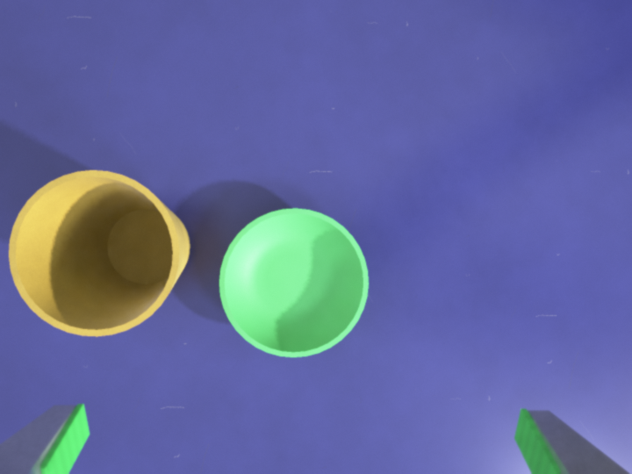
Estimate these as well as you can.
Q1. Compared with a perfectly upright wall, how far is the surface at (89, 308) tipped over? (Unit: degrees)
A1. About 7°

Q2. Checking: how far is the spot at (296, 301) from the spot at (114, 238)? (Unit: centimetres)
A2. About 12.0 cm

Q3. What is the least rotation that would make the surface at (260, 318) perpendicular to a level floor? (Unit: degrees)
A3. About 51°

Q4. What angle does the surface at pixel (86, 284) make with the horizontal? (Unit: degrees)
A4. About 83°

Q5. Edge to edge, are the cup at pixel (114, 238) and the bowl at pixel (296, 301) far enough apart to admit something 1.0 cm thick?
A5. Yes

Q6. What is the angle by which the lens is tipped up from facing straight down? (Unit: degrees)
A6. About 4°

